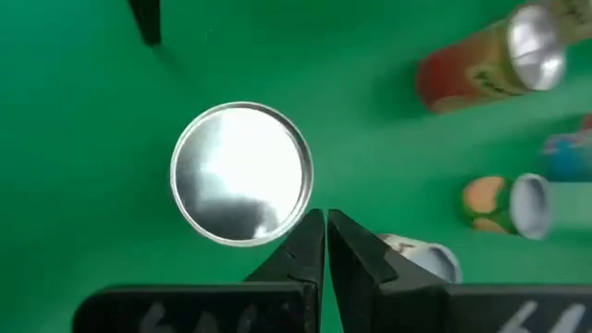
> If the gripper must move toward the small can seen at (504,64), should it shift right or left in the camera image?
Right.
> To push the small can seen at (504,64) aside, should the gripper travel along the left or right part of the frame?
Right.
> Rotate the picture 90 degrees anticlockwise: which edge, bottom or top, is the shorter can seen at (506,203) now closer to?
Top.
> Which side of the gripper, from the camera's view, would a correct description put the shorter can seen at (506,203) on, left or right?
Right.
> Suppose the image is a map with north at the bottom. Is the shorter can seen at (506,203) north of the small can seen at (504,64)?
Yes.
